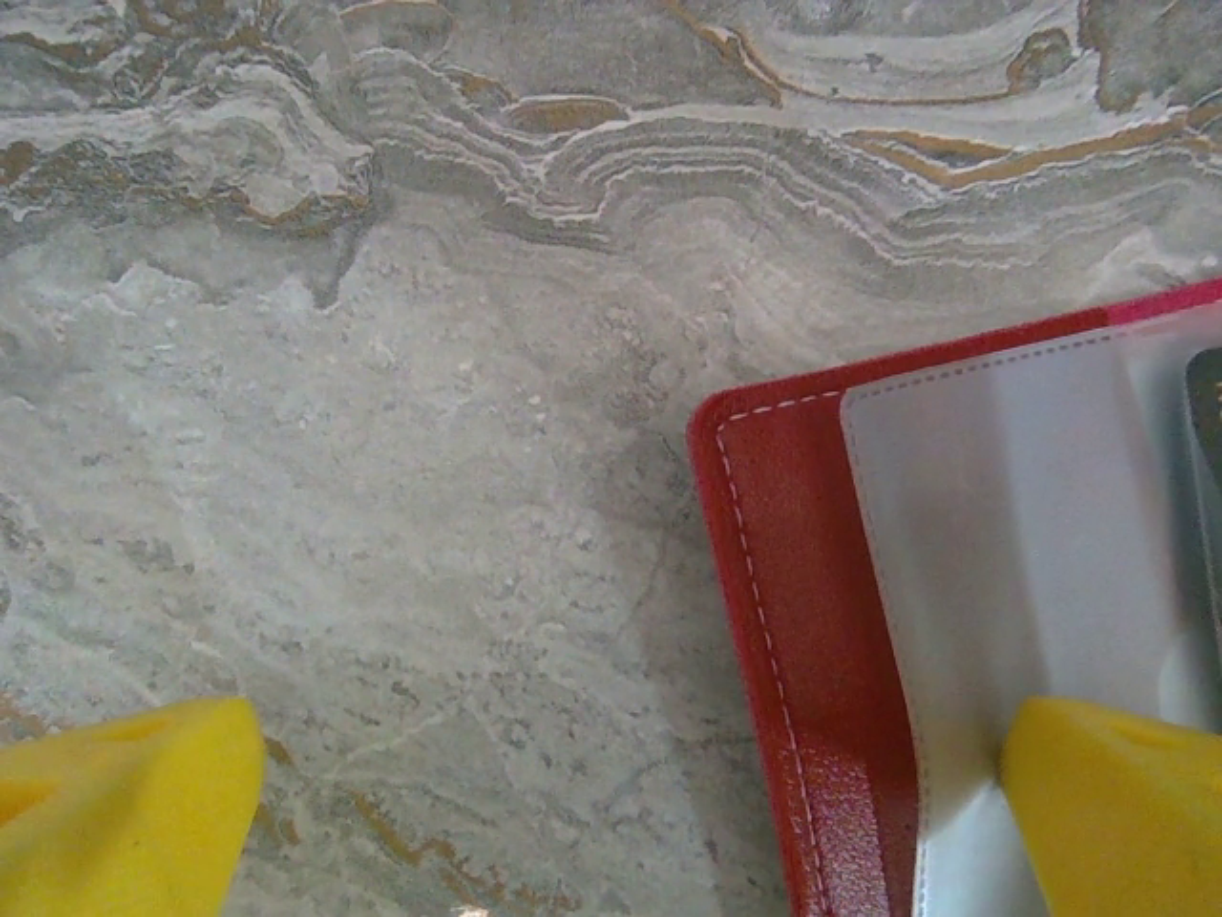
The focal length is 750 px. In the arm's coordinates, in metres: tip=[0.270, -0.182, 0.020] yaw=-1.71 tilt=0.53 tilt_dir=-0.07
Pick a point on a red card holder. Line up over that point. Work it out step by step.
Red card holder: at (770, 453)
Going straight down, the gripper lands at: (633, 726)
Offset right in the picture ≈ 0.018 m
Offset up in the picture ≈ 0.036 m
Picture right, in the arm's axes = (cos(yaw), sin(yaw)) = (cos(-1.71), sin(-1.71)) = (-0.139, -0.990)
Picture up, in the arm's axes = (-sin(yaw), cos(yaw)) = (0.990, -0.139)
Move = offset right · picture right + offset up · picture up = 0.018 · (-0.139, -0.990) + 0.036 · (0.990, -0.139) = (0.033, -0.023) m
New position = tip + move = (0.270, -0.182) + (0.033, -0.023) = (0.303, -0.205) m
Distance to move = √(0.033² + (-0.023)²) = 0.040 m
Already lined up (within 0.02 m)? 0.040 ≥ 0.02, so no
